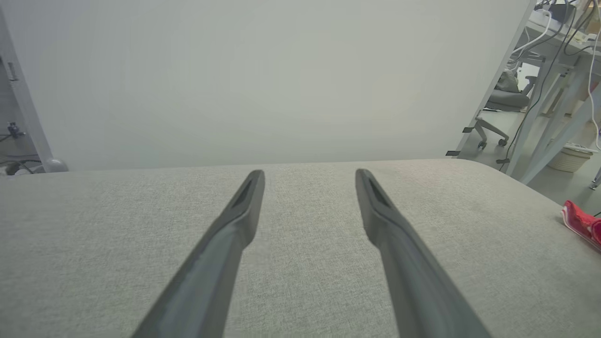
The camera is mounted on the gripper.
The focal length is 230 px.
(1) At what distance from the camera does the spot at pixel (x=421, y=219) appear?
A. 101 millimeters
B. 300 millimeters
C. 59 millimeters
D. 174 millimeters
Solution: B.
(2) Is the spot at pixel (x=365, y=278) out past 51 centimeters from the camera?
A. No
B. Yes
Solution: A.
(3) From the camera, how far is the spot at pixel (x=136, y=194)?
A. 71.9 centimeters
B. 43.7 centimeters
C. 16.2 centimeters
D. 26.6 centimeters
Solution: D.
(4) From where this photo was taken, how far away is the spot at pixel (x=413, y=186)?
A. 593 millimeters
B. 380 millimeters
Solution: B.
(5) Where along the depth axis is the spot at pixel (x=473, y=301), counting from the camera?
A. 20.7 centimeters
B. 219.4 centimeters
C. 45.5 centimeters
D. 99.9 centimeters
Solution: A.
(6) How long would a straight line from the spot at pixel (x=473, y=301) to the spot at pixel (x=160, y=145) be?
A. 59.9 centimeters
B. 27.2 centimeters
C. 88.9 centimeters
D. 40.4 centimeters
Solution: A.
